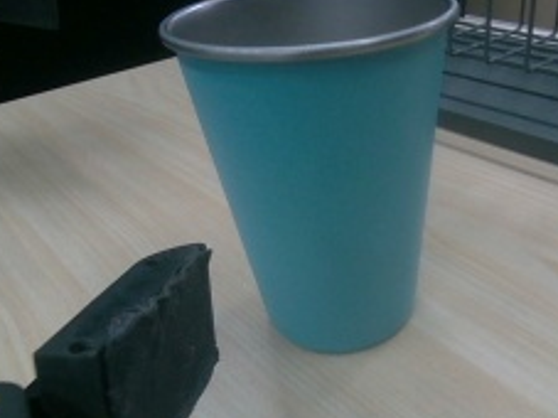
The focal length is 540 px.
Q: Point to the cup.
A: (318,161)
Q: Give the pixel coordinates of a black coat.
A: No black coat in view, so I can't say.
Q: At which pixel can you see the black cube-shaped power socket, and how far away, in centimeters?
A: This image doesn't seem to have a black cube-shaped power socket in it.
